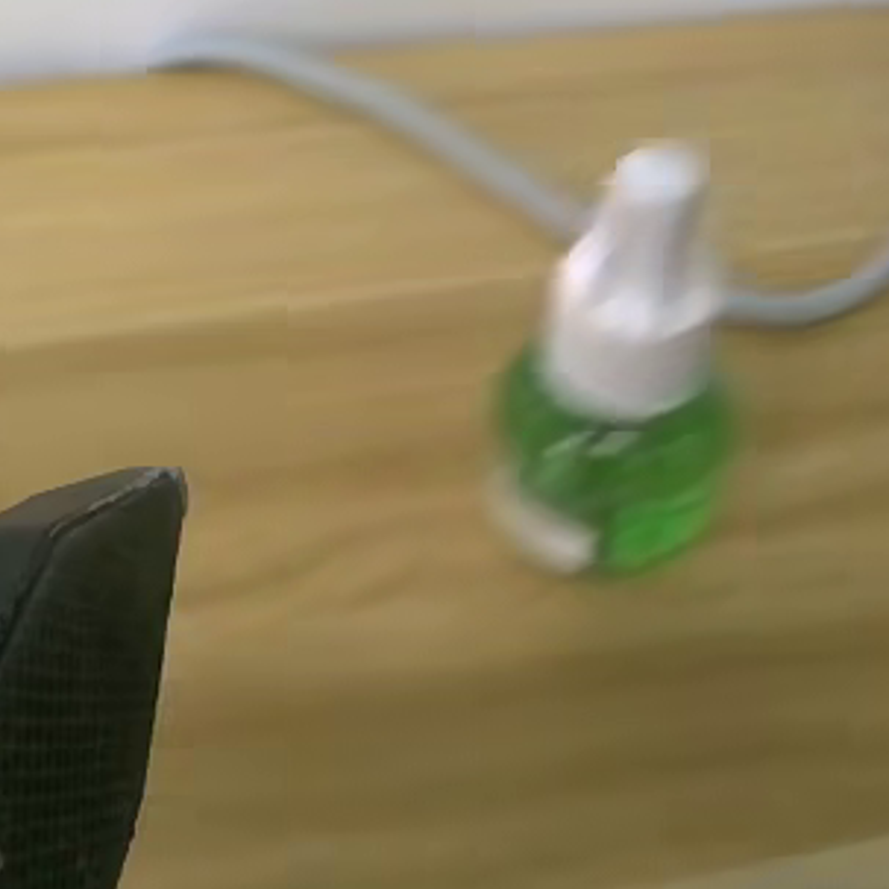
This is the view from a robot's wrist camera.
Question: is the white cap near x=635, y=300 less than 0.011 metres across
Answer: No

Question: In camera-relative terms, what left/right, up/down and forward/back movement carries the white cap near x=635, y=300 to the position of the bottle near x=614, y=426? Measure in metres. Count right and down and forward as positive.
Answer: -0.002, +0.018, +0.012

